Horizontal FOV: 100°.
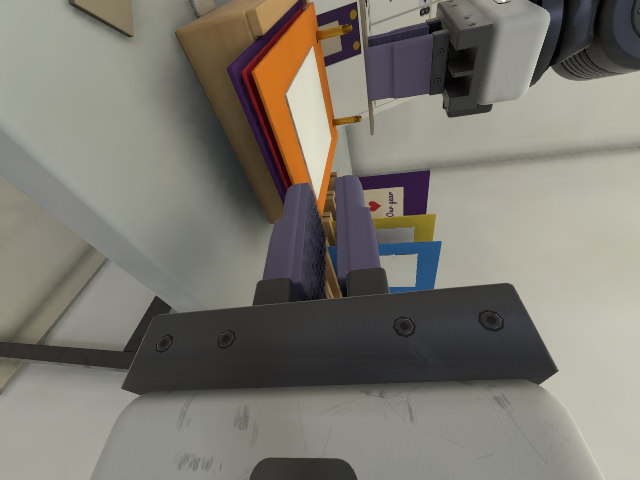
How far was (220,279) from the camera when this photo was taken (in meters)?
0.163

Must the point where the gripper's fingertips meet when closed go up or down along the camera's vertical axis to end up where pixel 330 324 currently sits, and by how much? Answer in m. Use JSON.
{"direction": "down", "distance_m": 0.034}

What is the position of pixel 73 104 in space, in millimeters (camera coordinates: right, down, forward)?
(-82, -45, 90)

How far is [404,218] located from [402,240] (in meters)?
0.041

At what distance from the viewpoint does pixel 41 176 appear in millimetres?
87

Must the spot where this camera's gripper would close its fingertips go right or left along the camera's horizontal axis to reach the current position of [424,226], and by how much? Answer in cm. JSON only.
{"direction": "right", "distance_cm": 12.9}

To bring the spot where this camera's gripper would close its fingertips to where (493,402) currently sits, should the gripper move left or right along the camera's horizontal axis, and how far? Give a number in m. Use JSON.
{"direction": "right", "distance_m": 0.026}

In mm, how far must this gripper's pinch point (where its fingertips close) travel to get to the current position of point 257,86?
62

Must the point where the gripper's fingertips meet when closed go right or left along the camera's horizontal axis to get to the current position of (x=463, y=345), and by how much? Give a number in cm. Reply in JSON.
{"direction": "right", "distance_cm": 2.4}

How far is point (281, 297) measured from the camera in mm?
79

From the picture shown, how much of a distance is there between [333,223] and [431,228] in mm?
126

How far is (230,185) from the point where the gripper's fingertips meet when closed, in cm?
8.3

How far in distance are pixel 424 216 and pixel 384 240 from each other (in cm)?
6.4

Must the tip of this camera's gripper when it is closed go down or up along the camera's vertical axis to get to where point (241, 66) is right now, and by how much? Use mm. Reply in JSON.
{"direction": "up", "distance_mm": 59}

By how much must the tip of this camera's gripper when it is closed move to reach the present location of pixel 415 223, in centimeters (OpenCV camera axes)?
(11.7, -0.7, 21.2)

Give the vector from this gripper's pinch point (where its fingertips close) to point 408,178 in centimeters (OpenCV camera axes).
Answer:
(12.4, -7.5, 26.2)

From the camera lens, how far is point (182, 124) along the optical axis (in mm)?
138

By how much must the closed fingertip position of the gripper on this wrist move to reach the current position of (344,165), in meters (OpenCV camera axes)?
(0.055, -0.168, 0.529)

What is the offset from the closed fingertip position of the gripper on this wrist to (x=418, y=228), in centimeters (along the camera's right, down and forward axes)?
(12.3, -0.1, 21.8)

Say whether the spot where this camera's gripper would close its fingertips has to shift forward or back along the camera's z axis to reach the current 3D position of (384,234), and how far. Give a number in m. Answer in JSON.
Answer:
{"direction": "forward", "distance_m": 0.232}
